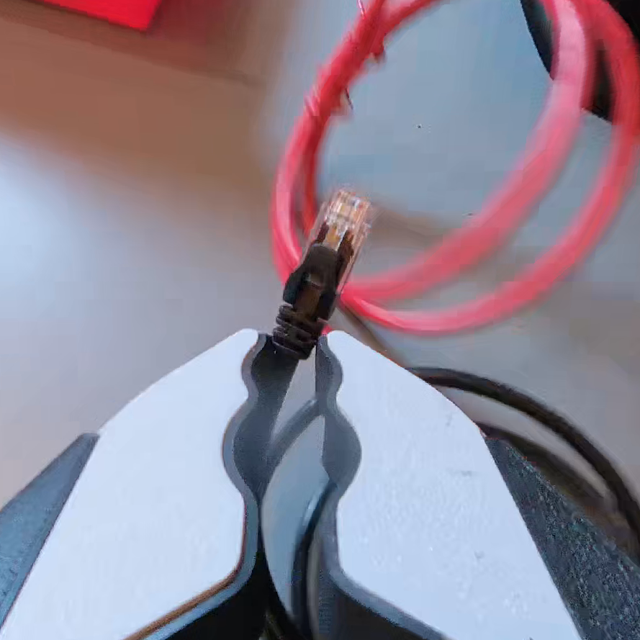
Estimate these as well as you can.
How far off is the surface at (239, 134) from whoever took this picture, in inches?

~10.0 inches

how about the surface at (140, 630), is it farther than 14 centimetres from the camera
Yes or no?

no

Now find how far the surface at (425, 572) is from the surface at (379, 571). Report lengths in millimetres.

~6 millimetres

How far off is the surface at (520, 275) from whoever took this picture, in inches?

~9.8 inches

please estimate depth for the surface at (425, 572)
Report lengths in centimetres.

~7.0 centimetres

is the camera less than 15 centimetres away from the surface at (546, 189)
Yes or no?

no

